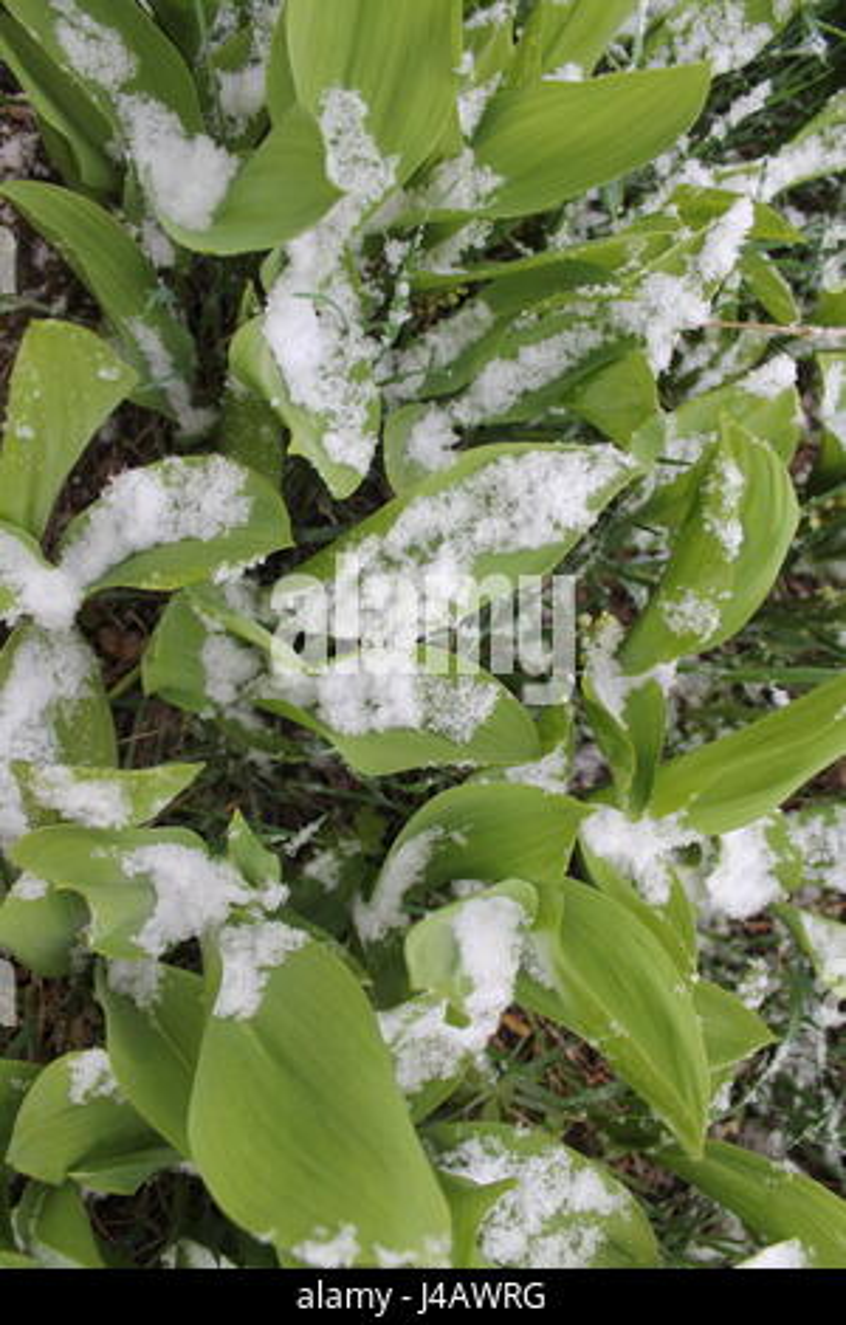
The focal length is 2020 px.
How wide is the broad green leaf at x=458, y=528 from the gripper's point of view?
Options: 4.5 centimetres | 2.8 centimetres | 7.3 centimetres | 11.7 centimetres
4.5 centimetres

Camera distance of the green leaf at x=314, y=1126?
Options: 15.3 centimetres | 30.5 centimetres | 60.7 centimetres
60.7 centimetres

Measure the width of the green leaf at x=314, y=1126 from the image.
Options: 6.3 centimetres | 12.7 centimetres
6.3 centimetres

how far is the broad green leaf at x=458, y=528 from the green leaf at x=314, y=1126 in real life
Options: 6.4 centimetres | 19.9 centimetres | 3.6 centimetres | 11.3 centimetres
19.9 centimetres

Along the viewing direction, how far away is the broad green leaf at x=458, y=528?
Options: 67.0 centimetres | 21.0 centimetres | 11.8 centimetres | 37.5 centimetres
67.0 centimetres

